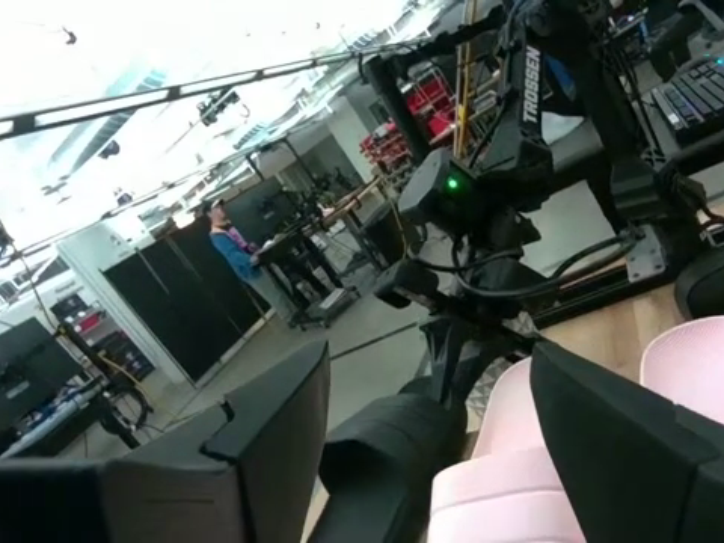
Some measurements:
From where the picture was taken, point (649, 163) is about 60.0 cm away.
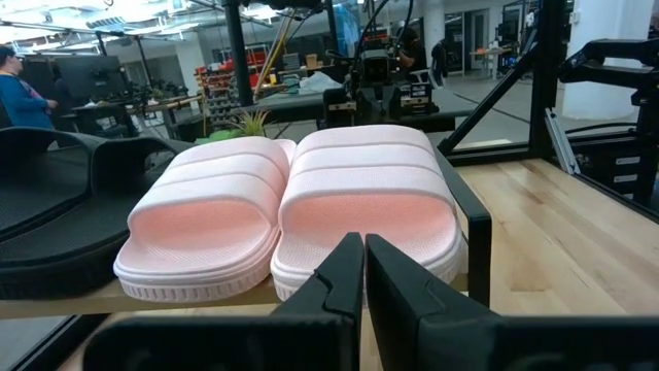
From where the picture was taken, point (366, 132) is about 23.7 cm away.
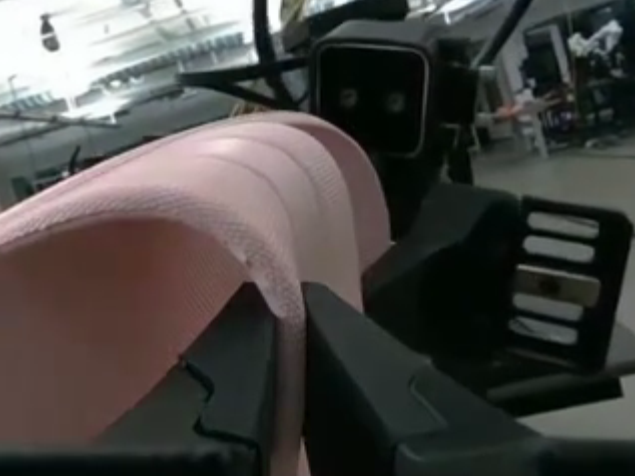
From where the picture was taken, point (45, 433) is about 12.9 cm away.
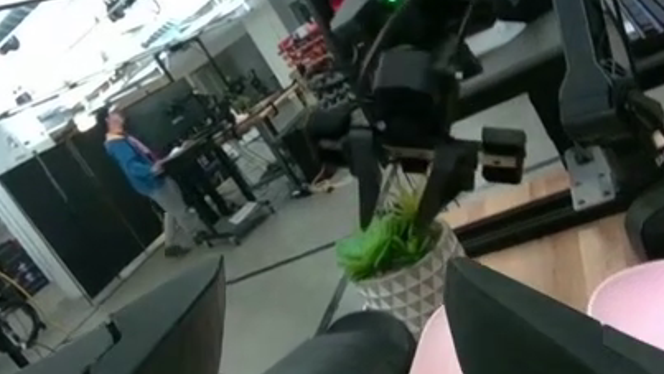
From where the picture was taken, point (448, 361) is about 33.8 cm away.
